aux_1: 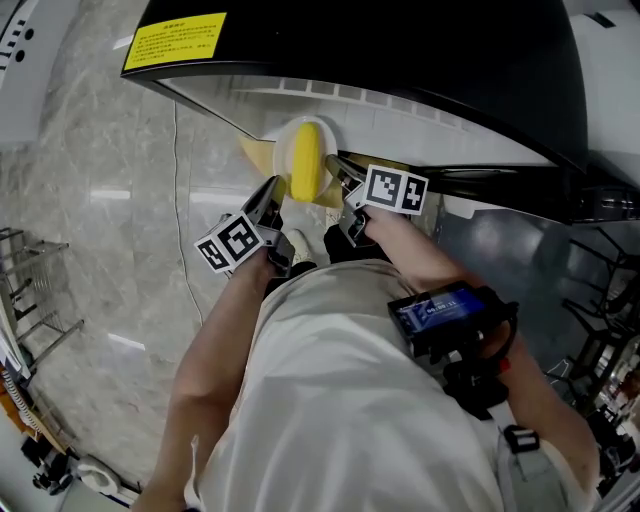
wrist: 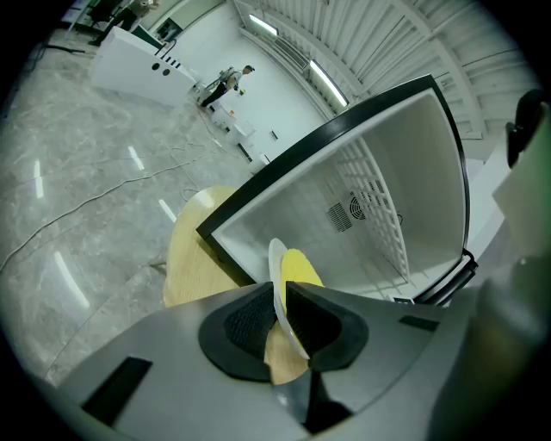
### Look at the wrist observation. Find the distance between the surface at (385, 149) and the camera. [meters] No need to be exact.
0.26 meters

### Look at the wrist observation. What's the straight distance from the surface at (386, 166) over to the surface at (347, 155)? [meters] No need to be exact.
0.19 meters

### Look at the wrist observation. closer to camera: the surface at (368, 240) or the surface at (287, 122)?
The surface at (368, 240)

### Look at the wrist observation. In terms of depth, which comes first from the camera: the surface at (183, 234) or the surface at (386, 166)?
The surface at (183, 234)

